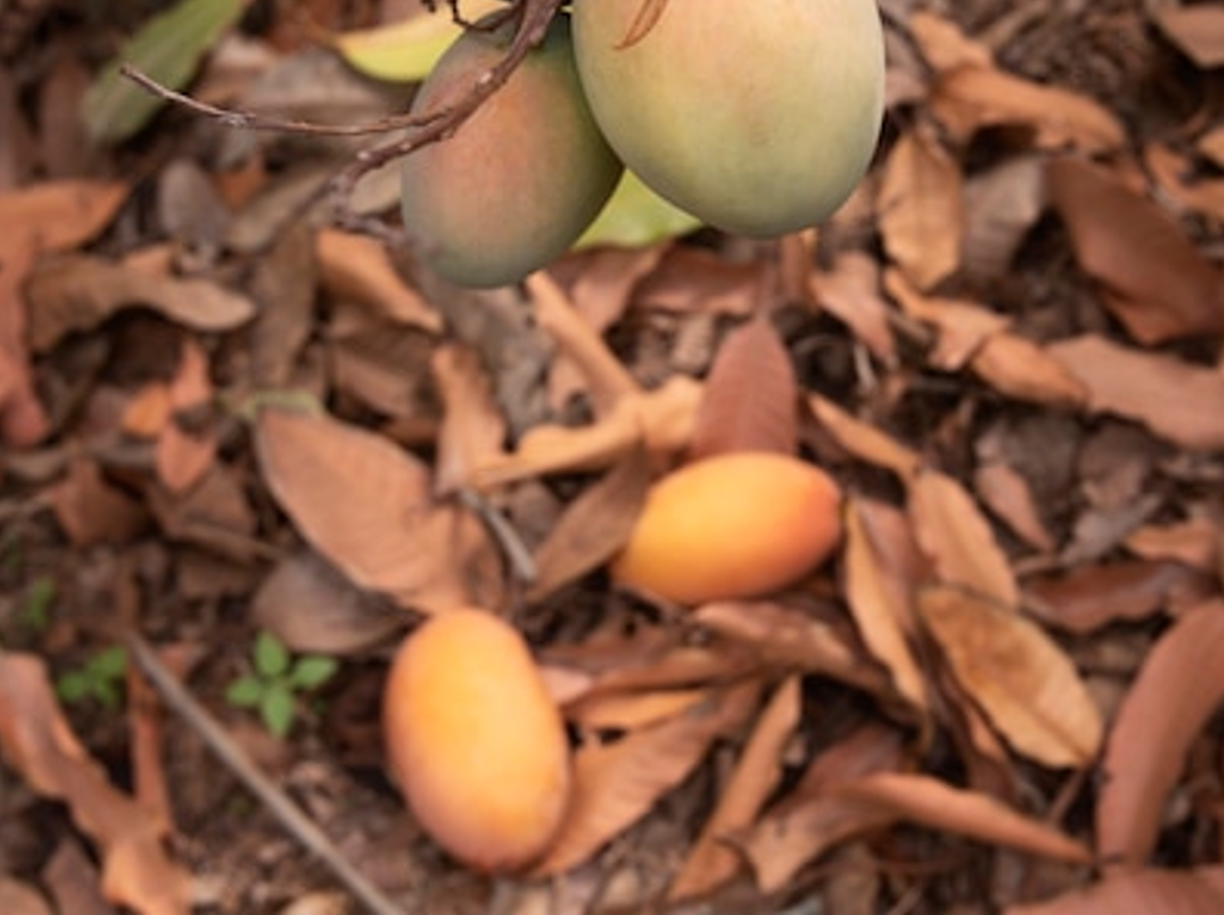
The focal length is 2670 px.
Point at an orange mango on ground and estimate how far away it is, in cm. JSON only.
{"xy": [476, 740], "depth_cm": 103.0}
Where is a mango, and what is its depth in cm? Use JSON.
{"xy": [735, 60], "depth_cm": 67.4}
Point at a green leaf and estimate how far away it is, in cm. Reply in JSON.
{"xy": [164, 56], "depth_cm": 126.5}
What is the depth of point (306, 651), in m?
1.118
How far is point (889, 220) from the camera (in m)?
1.209
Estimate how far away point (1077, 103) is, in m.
1.243
